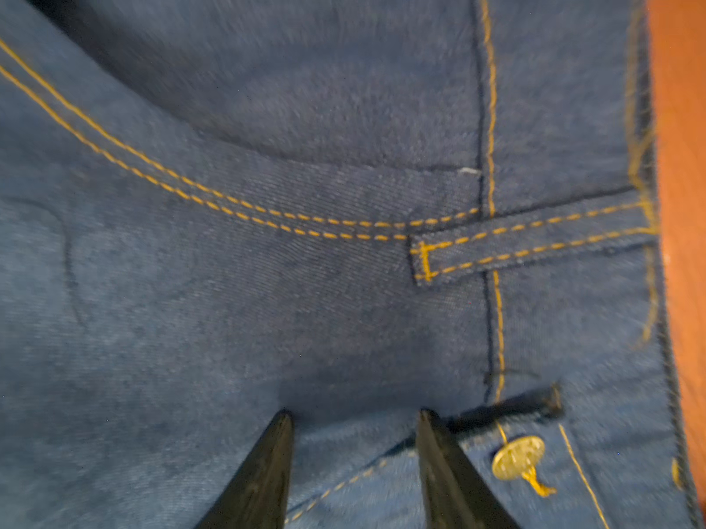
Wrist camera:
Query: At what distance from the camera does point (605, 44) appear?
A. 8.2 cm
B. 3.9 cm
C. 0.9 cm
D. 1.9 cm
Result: A
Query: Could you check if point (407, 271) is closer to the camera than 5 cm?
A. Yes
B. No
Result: B
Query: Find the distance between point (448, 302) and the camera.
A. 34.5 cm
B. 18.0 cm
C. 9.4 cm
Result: C
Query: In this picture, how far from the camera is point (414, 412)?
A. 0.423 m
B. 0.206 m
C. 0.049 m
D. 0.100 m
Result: D
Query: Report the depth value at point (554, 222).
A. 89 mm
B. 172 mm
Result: A
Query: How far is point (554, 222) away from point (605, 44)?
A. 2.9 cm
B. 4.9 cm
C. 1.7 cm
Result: B
